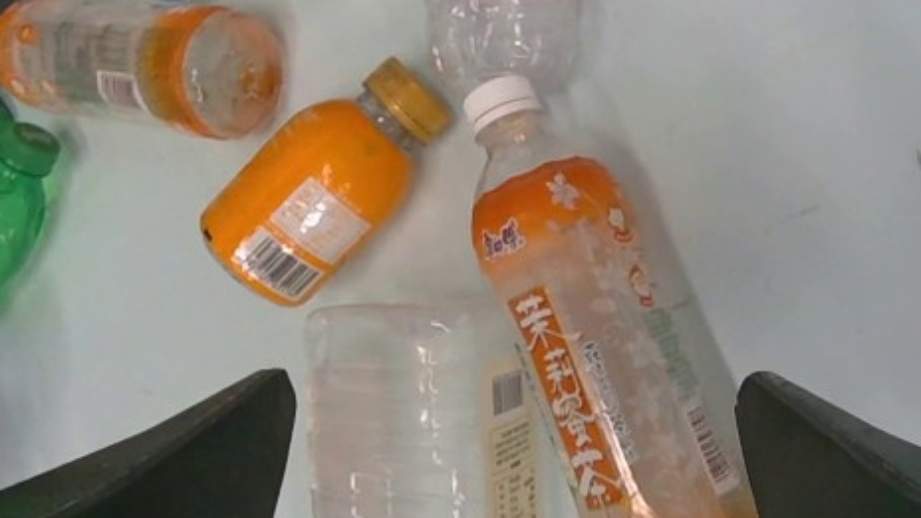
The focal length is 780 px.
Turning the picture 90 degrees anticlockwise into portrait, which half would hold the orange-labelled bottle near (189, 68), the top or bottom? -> Bottom
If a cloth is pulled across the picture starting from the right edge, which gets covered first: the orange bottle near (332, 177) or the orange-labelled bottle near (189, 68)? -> The orange bottle
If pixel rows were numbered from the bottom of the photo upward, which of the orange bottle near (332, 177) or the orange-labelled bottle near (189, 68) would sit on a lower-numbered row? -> The orange bottle
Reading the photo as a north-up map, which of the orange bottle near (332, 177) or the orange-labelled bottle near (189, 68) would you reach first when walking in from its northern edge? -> The orange-labelled bottle
